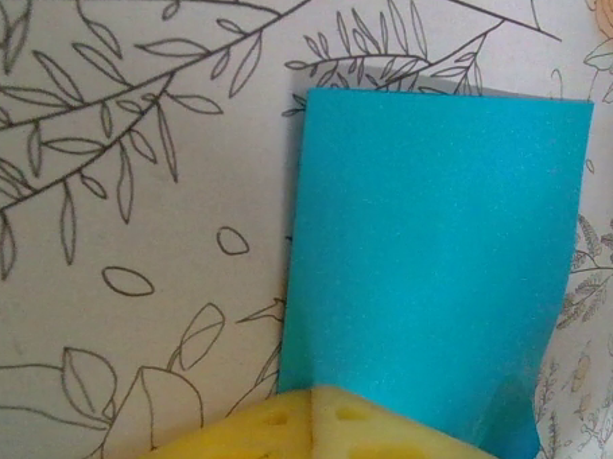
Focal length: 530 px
**Question:** Between the surface at 592,329 and the paper at 433,249, what's closest to the camera?
**Answer:** paper at 433,249

**Question:** Where along the depth axis is the surface at 550,207, counting from the camera? Answer in inches. Just the number.
**Answer:** 5.3

**Question:** Estimate the distance between the camera and the surface at 353,209. Answer in inches. Just the number.
**Answer:** 3.5

